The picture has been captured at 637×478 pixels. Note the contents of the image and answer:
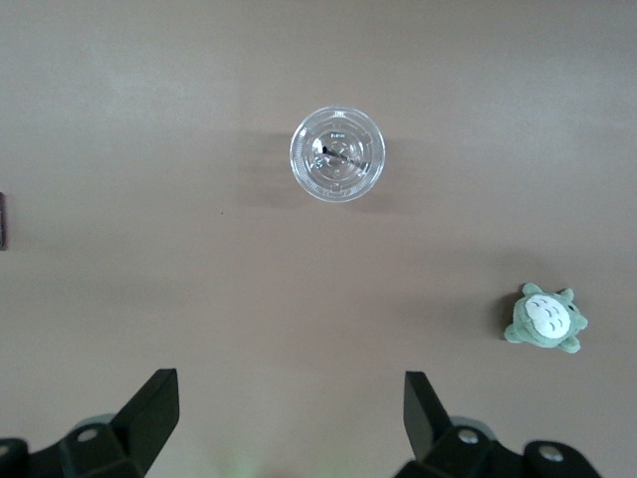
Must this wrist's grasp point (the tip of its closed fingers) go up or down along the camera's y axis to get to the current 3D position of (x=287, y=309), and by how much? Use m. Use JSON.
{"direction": "down", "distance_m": 0.045}

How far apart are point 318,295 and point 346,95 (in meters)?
0.289

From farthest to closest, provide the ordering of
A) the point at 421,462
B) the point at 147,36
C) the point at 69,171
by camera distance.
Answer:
the point at 69,171, the point at 147,36, the point at 421,462

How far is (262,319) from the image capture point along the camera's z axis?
0.593m

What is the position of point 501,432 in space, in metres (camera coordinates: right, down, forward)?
(0.300, 0.320, 0.635)

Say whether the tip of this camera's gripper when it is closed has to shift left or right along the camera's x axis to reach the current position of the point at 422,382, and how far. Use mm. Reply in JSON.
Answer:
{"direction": "right", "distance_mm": 46}

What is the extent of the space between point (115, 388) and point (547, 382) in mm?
700

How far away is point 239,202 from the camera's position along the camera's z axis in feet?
1.814

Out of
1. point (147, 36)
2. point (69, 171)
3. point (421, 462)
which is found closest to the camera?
point (421, 462)

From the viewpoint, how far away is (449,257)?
568 millimetres

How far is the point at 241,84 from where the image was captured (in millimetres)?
518

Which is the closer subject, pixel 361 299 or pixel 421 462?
pixel 421 462

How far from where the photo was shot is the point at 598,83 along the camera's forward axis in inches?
20.17

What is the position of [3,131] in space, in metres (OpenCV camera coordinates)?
(-0.444, -0.152, 0.534)

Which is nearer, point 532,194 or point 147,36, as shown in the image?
point 147,36

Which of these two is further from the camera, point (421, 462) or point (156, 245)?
point (156, 245)

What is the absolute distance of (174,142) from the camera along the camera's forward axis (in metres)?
0.535

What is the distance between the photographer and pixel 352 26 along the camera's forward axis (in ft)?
1.642

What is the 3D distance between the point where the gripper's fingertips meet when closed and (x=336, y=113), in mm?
293

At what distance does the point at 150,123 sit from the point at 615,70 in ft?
2.072

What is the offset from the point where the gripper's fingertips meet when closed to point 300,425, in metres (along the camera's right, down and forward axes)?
(-0.024, 0.247, 0.472)

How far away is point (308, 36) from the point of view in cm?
50.4

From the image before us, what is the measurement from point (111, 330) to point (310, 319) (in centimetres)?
31.2

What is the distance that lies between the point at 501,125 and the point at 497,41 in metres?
0.109

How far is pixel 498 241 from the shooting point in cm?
56.2

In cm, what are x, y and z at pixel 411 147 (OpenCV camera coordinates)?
(12.5, -12.9, 53.4)

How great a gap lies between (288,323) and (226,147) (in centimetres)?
27.5
